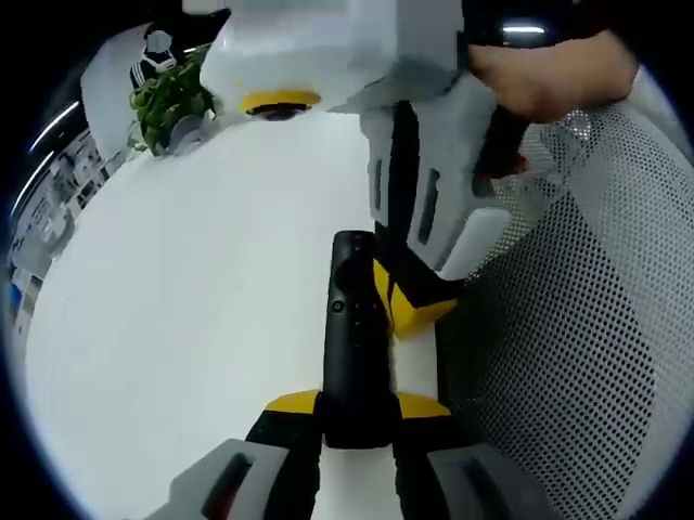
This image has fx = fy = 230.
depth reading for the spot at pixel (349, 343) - 12.0 cm
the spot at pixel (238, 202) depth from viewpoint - 22.8 cm
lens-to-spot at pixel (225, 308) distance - 15.5 cm
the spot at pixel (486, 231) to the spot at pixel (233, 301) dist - 17.0 cm
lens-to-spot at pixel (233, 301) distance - 15.8 cm
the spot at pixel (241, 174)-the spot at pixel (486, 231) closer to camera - The spot at pixel (486, 231)
